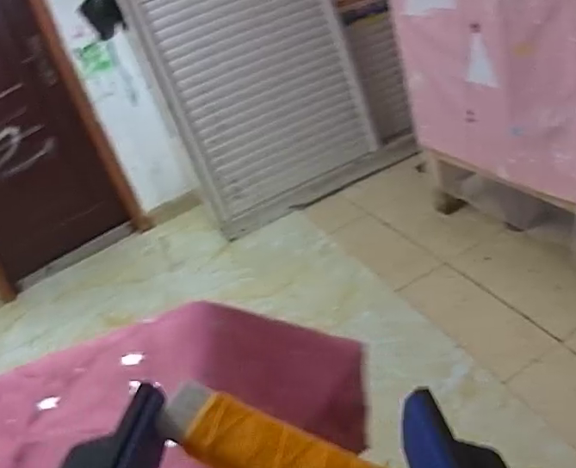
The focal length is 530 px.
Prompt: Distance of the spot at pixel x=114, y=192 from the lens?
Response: 2.62 m

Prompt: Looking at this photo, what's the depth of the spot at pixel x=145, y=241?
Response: 2.53 m

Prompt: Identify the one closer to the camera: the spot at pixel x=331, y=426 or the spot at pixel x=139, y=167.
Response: the spot at pixel x=331, y=426

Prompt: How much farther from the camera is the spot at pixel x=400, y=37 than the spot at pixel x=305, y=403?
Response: 1.23 m

